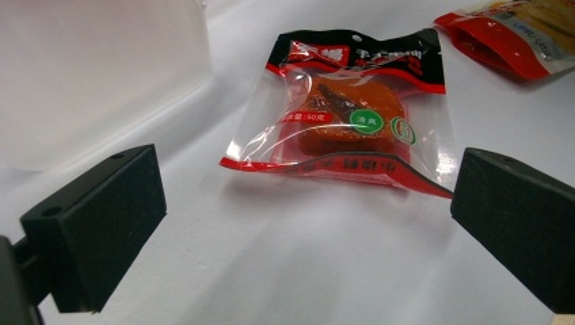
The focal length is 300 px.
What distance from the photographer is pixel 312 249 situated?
13.9 cm

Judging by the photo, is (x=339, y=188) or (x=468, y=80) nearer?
(x=339, y=188)

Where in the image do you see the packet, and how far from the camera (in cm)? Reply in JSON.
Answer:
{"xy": [514, 34], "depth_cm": 20.3}

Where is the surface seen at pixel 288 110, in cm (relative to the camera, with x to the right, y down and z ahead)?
(0.0, -2.9, 16.5)

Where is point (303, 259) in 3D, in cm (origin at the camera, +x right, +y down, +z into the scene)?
(0.7, 4.5, 13.6)

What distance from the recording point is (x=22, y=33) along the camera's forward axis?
11.7 centimetres

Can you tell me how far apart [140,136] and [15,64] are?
0.226 feet

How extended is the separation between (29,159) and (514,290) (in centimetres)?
24.4

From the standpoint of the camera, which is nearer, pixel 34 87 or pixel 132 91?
pixel 34 87

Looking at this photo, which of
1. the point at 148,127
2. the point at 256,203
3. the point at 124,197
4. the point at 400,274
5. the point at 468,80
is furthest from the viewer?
the point at 468,80

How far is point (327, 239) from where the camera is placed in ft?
0.464

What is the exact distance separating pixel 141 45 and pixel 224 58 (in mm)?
80

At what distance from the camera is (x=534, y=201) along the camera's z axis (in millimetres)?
65

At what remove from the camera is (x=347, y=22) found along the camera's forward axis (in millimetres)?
253

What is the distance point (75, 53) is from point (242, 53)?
12.0 centimetres

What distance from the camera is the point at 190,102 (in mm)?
199

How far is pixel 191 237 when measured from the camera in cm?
14.4

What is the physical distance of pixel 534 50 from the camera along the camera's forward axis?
7.87 inches
